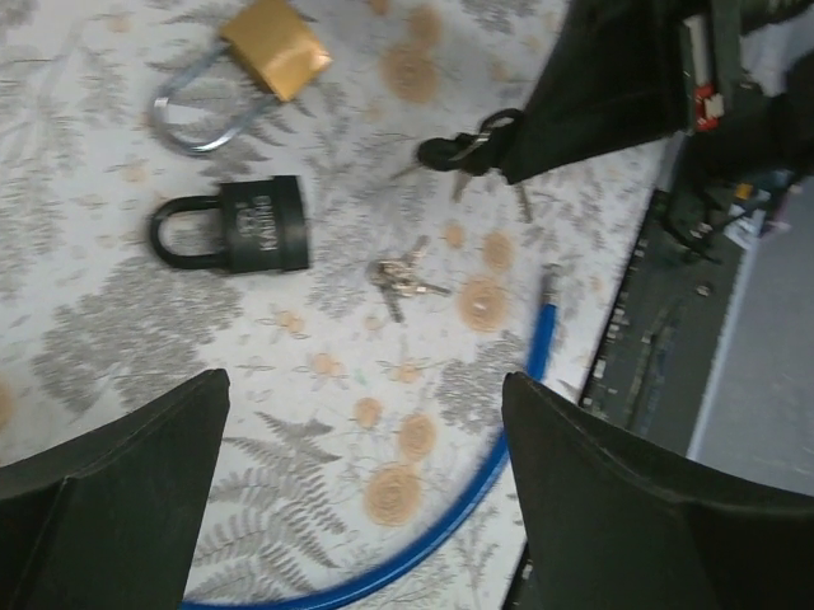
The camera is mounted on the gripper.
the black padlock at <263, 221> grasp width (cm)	5.1
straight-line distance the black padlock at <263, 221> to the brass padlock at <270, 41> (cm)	11.6
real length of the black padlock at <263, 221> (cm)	8.7
